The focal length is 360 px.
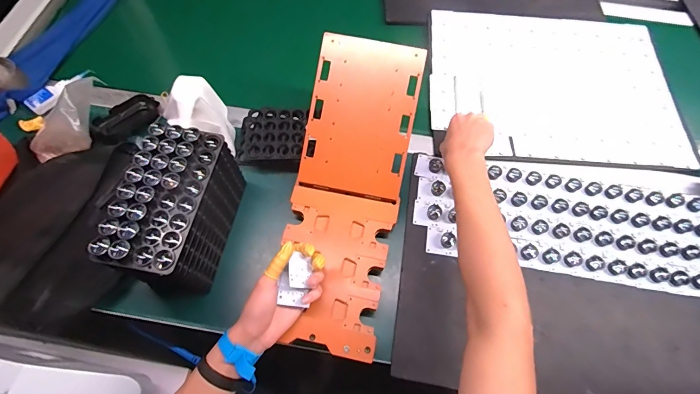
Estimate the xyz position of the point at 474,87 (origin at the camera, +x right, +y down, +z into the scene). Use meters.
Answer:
(0.247, -0.217, 0.709)

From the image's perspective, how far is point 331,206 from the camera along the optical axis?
56.1 cm

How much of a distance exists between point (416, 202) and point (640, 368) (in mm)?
386

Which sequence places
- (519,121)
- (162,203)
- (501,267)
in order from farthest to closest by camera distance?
1. (519,121)
2. (162,203)
3. (501,267)

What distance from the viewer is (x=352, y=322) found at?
492 mm

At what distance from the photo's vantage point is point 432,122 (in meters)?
0.67

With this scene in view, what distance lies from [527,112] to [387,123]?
0.33 meters

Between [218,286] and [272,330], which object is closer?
[272,330]

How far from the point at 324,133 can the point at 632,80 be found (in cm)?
64.3

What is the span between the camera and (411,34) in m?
0.76

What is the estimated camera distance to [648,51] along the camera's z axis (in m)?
0.74

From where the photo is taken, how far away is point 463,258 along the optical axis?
431 millimetres

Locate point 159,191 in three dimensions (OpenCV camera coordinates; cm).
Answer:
(-23.8, -0.7, 44.4)

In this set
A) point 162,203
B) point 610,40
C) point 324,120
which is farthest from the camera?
point 610,40

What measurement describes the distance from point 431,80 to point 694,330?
0.58 metres

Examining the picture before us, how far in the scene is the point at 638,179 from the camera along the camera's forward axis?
61.9cm

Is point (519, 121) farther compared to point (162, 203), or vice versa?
point (519, 121)

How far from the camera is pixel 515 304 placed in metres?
0.36

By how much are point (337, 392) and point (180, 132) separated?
542 millimetres

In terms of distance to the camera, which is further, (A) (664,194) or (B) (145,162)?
(A) (664,194)

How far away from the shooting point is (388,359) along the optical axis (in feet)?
1.65

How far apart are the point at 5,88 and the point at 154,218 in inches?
18.85

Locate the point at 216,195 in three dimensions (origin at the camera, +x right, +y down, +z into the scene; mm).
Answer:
(-189, -2, 503)
